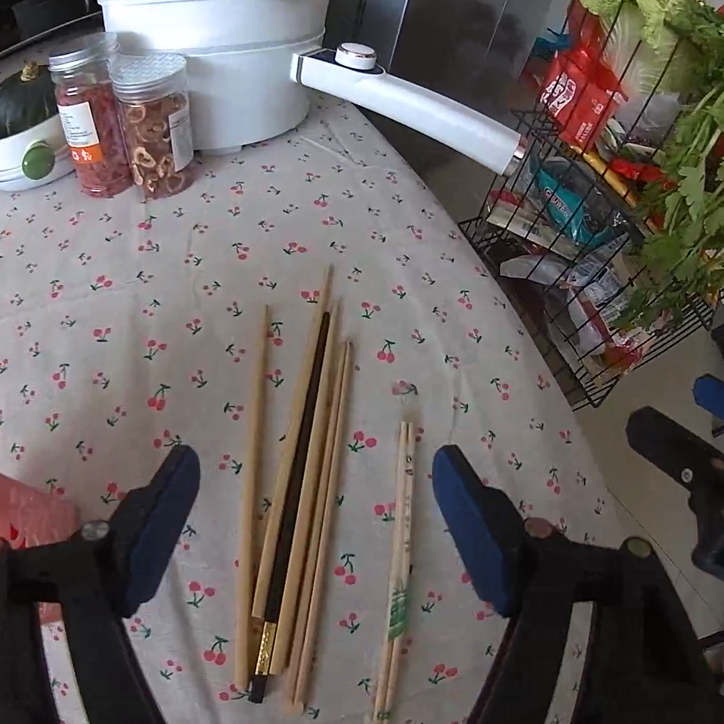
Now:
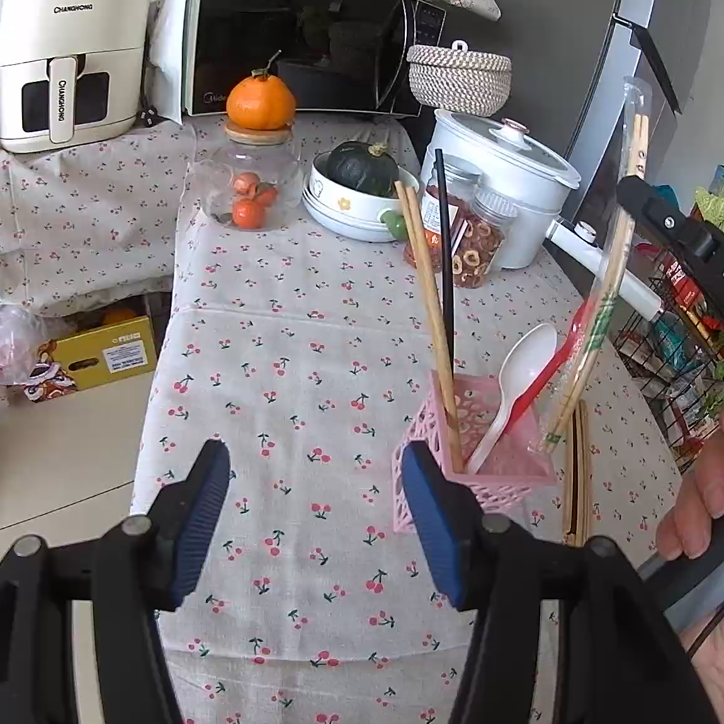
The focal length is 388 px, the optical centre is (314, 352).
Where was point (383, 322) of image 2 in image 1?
[15, 304]
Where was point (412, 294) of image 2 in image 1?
[68, 242]
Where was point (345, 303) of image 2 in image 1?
out of view
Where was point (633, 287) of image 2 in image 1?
[457, 123]
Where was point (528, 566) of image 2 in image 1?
on the gripper
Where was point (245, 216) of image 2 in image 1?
out of view
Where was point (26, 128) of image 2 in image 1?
out of view
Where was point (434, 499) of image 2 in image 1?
on the gripper
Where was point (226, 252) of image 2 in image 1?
out of view
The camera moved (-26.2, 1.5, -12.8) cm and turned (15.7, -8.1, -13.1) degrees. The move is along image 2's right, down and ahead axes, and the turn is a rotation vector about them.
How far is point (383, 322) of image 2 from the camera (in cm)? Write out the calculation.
In image 1: (15, 304)
Lens distortion: too large to triangulate
Estimated depth ≈ 40.0 cm
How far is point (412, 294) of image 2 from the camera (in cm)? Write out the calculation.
In image 1: (68, 242)
Lens distortion: too large to triangulate
Estimated depth ≈ 44.0 cm
